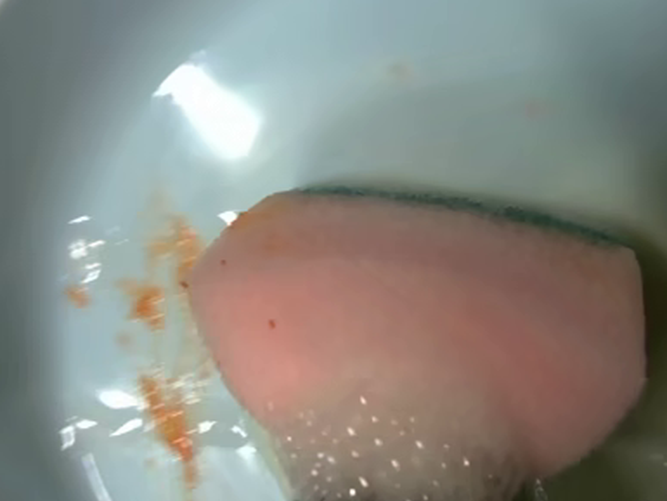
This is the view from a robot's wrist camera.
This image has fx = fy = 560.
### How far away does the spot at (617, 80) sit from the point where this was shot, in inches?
3.1 in

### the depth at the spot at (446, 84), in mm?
85 mm

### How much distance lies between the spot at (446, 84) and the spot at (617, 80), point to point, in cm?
2.6 cm

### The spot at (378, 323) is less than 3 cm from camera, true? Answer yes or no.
No

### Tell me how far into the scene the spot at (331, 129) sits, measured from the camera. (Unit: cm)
9.0 cm

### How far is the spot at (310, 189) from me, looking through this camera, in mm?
92 mm

